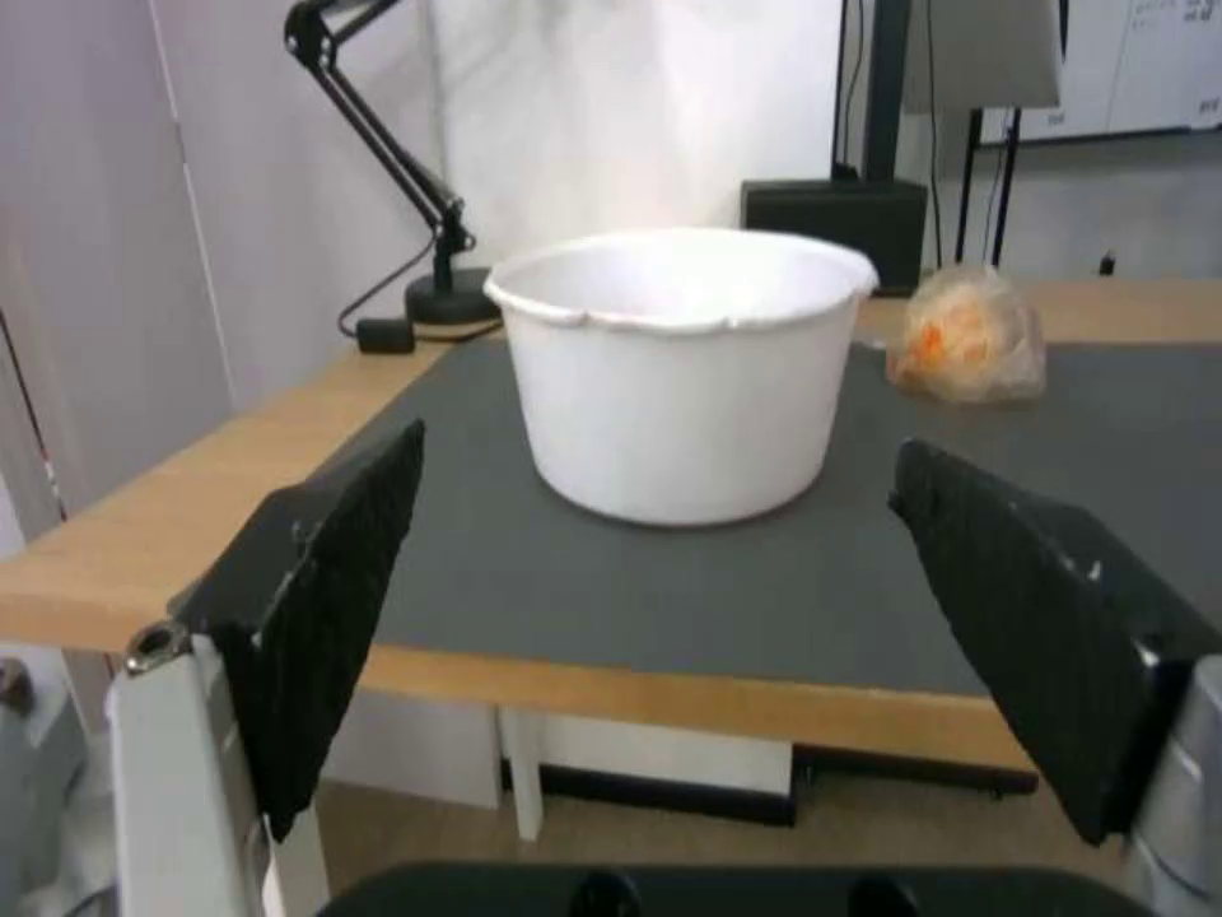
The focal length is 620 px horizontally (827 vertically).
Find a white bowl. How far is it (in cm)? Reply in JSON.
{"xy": [681, 354], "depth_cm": 28.8}
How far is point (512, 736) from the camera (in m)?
1.066
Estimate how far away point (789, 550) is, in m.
0.316
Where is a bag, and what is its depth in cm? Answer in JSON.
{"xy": [969, 345], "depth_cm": 43.6}
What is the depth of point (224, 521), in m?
0.365
